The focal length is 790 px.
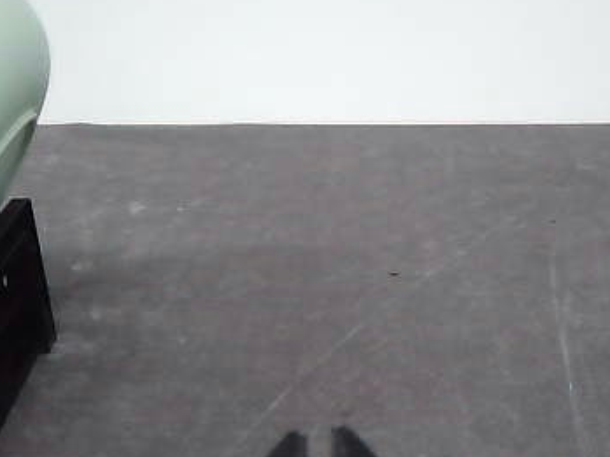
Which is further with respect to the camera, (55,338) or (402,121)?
(402,121)

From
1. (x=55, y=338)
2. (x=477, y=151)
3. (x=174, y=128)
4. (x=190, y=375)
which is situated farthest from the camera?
(x=174, y=128)

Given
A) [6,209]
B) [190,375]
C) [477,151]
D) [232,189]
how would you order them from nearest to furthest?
1. [6,209]
2. [190,375]
3. [232,189]
4. [477,151]

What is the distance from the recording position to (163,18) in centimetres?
68.2

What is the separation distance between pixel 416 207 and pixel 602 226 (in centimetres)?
12.2

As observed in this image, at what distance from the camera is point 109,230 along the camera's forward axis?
518mm

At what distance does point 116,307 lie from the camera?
429 mm

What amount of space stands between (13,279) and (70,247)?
0.146 meters

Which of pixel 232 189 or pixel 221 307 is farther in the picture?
pixel 232 189

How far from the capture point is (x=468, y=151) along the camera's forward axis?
651mm

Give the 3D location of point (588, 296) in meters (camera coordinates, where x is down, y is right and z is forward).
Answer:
(0.038, 0.157, 0.437)

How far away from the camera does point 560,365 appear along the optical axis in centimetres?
37.8

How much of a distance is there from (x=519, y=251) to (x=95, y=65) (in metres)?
0.408

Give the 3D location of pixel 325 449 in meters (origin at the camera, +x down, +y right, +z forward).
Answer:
(0.092, 0.008, 0.325)

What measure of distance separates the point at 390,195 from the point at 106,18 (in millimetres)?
296

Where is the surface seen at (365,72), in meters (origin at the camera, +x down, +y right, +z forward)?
(-0.137, 0.053, 0.701)

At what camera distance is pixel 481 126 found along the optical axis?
2.326ft

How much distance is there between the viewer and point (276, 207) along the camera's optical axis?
0.551 metres

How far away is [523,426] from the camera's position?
33.7 centimetres

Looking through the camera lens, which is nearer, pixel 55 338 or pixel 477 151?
pixel 55 338

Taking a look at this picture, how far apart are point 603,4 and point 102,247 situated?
0.466 meters

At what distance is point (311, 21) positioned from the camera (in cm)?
68.4

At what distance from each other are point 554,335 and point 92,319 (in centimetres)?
24.1
